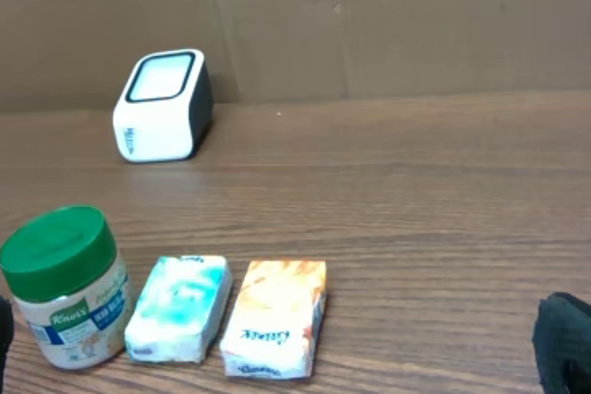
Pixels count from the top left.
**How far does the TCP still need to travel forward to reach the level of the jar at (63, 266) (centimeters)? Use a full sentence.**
Only counting the approach direction, the jar at (63, 266) is forward of the fingertip plane by 17 centimeters.

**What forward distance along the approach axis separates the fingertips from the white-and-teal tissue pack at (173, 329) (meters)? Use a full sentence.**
Ignoring sideways offset, the white-and-teal tissue pack at (173, 329) is ahead of the fingertips along the approach axis by 0.17 meters.

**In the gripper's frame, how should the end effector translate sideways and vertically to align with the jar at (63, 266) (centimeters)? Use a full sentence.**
The gripper should go 13 centimeters to the left and 13 centimeters down.

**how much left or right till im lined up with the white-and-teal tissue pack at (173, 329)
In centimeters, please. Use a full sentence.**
The lateral move that lines the hand up with the white-and-teal tissue pack at (173, 329) is 7 centimeters to the left.

